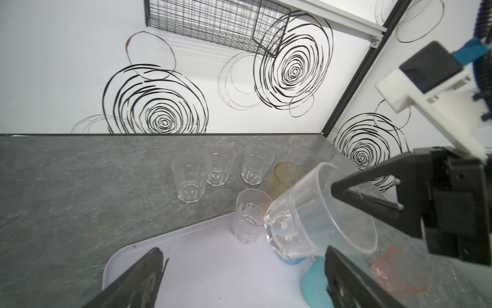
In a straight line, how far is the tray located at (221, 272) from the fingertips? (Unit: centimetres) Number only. 28.7
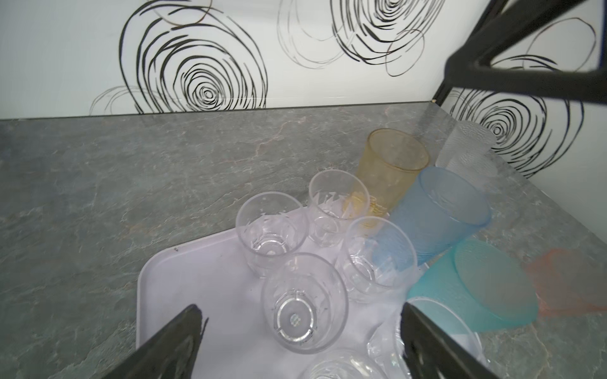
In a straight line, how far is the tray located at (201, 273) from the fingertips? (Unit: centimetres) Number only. 24.0
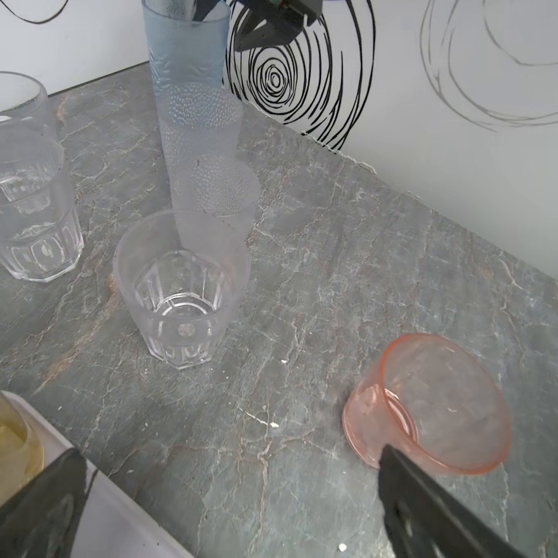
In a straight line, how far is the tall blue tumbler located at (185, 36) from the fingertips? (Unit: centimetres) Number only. 31.5
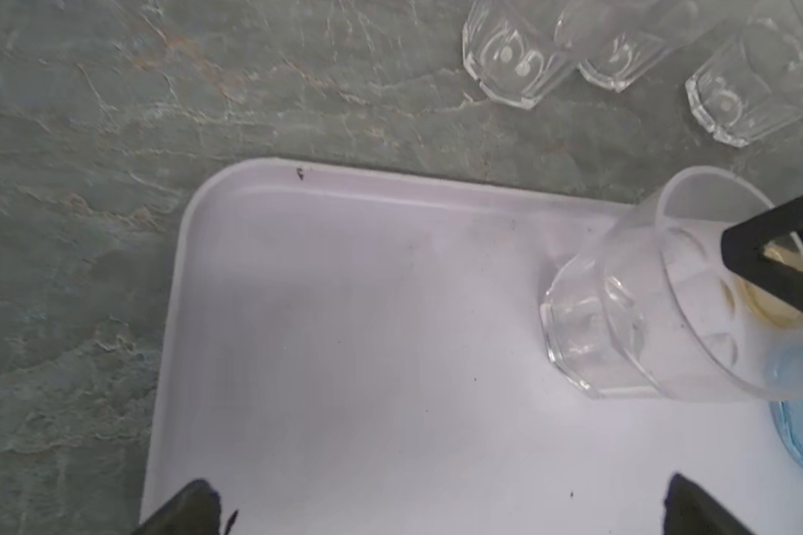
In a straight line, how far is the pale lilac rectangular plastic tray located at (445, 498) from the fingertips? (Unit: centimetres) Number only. 12.1
